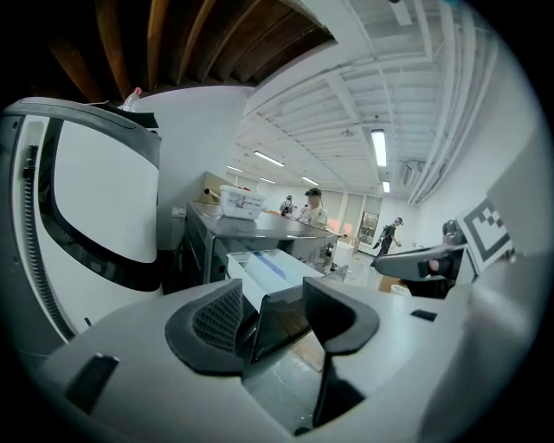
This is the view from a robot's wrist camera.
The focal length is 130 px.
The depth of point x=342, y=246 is 115 inches.
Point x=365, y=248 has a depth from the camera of 173 inches.
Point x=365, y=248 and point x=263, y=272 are 218 inches apart.
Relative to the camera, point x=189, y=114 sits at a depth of 40 inches.
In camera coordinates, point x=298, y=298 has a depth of 6 inches.
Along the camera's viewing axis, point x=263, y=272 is 10 inches out.
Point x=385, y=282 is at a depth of 73 inches.
